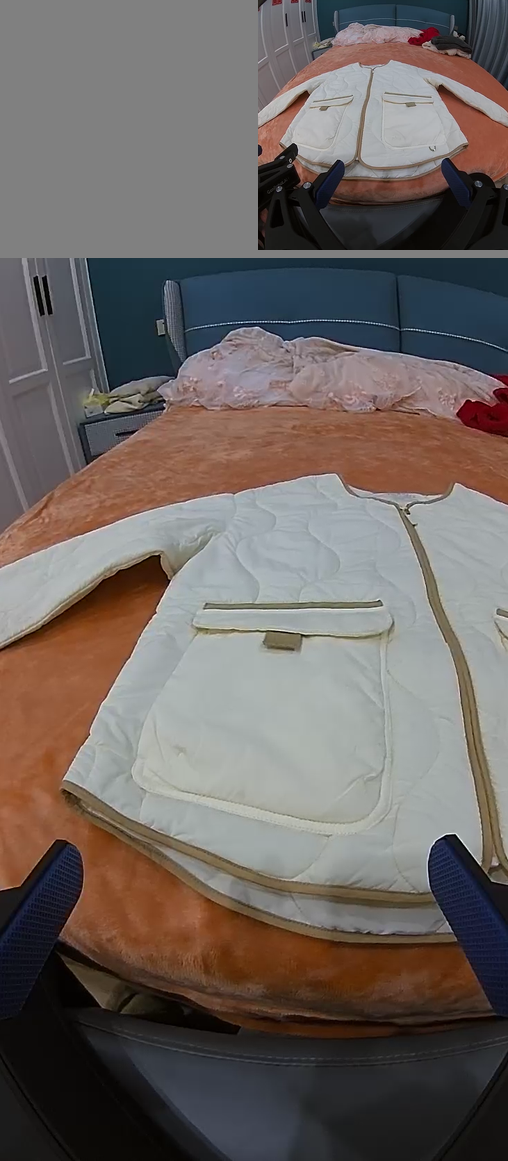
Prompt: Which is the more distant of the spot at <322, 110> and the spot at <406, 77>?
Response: The spot at <406, 77>

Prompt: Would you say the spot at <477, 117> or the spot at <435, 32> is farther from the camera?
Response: The spot at <435, 32>

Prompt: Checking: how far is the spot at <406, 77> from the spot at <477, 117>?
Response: 12.7 inches

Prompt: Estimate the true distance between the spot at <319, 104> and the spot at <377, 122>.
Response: 8.6 inches

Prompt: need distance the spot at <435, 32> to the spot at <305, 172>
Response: 70.1 inches

